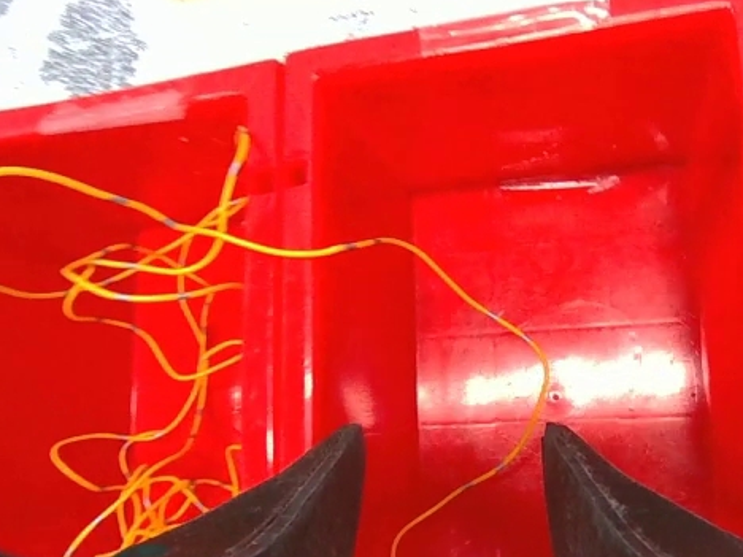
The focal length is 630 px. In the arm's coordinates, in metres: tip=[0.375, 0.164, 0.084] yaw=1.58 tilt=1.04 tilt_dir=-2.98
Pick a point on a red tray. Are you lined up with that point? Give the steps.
Red tray: pixel (589, 159)
Spot straight below the gripper: (504, 444)
Error right in the image ≈ 0.032 m
Error up in the image ≈ 0.092 m
Image right, in the arm's axes = (cos(yaw), sin(yaw)) = (cos(1.58), sin(1.58)) = (-0.009, 1.000)
Image up, in the arm's axes = (-sin(yaw), cos(yaw)) = (-1.000, -0.009)
Move = error right × image right + error up × image up = 0.032 × (-0.009, 1.000) + 0.092 × (-1.000, -0.009) = (-0.092, 0.031) m
Goal = tip + move = (0.375, 0.164) + (-0.092, 0.031) = (0.283, 0.195) m
Distance to move = √((-0.092)² + 0.031²) = 0.097 m
Lined up (within 0.02 m)? 0.097 ≥ 0.02, so no
